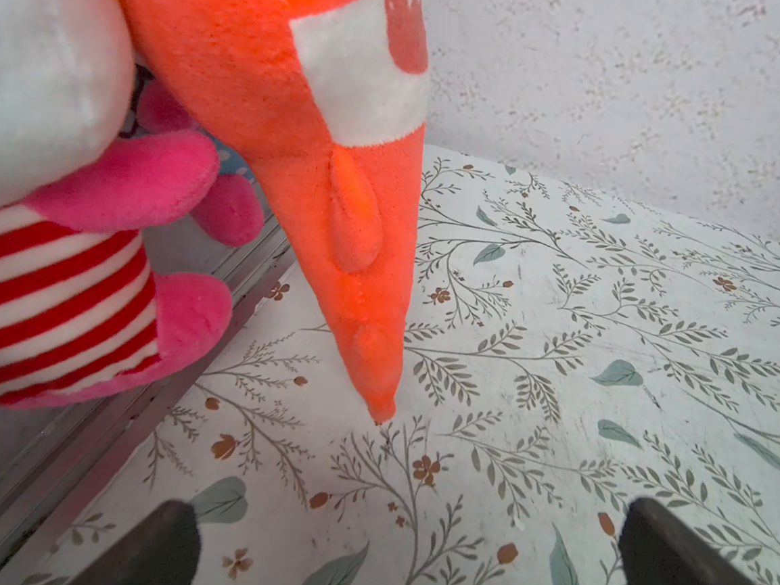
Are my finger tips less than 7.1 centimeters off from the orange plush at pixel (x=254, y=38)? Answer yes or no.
no

